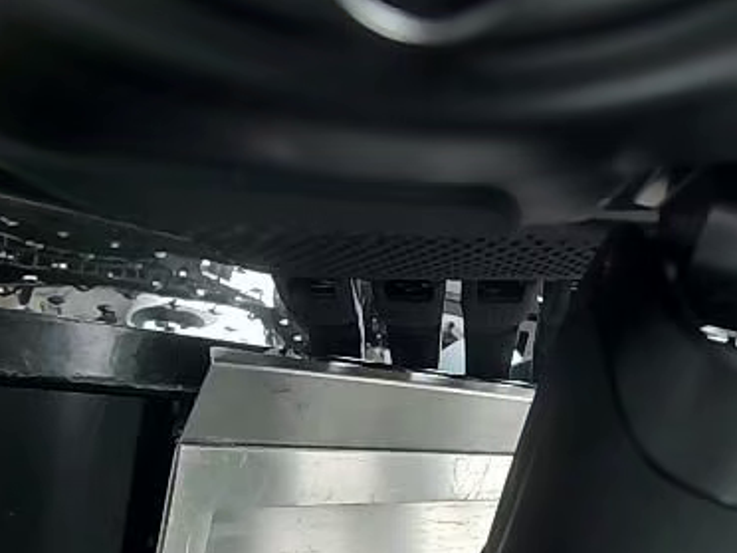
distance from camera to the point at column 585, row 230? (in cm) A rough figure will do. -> about 7 centimeters
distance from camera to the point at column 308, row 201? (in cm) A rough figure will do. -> about 7 centimeters
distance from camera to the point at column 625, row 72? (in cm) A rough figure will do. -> about 5 centimeters
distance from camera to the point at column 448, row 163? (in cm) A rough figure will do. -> about 6 centimeters
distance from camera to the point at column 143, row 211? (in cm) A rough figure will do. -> about 7 centimeters
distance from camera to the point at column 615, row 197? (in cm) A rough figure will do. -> about 6 centimeters
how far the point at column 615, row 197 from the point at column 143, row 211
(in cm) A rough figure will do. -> about 5 centimeters
